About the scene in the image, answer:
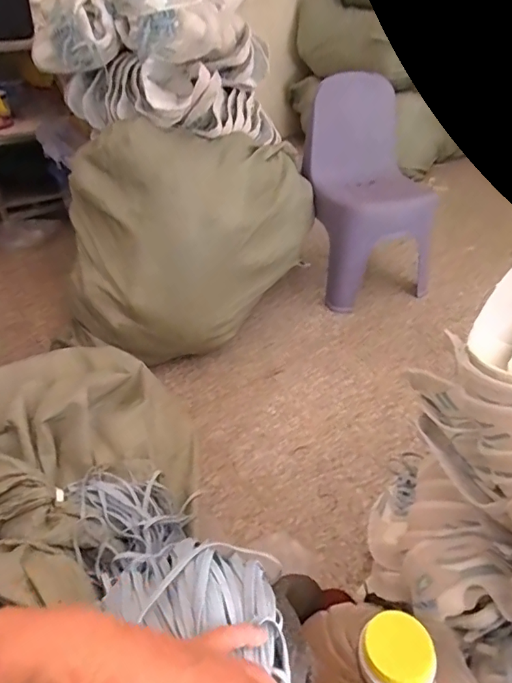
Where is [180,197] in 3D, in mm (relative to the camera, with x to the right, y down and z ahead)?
(-154, -292, 976)

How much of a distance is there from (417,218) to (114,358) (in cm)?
95.0

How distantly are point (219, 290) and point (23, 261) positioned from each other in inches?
33.78

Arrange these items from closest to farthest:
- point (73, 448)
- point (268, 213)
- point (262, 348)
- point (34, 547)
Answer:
point (34, 547) → point (73, 448) → point (268, 213) → point (262, 348)

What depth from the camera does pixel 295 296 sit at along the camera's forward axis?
1.44m

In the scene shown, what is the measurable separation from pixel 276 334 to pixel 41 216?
2.978 ft

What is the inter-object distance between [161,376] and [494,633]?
33.87 inches

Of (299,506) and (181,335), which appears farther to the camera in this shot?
(181,335)

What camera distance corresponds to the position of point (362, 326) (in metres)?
1.36

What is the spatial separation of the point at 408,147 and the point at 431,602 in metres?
1.93

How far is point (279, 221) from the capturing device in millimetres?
1184

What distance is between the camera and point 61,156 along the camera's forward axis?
49.87 inches

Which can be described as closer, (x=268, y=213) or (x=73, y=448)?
(x=73, y=448)

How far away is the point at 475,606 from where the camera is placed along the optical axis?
54.8 centimetres

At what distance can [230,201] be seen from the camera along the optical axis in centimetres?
103.8

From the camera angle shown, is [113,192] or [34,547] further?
[113,192]

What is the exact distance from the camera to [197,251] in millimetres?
1051

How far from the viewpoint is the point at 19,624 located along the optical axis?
0.812 feet

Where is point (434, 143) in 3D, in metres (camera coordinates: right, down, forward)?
(0.786, -0.869, 2.118)

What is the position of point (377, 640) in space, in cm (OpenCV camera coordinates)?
(10.3, 25.3, 40.8)

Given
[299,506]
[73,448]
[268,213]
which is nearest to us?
[73,448]

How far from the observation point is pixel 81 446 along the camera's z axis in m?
0.76
